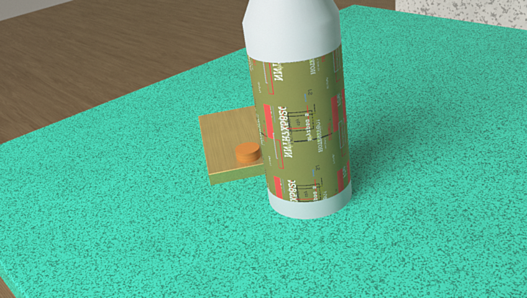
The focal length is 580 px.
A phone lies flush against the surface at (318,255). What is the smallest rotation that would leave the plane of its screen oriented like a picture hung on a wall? 90°
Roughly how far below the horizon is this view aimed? 28°
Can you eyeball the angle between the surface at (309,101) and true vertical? 0°
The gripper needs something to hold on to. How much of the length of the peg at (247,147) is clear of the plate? 9 millimetres
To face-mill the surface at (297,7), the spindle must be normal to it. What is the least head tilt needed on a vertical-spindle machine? 64°
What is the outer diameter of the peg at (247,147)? 21 millimetres
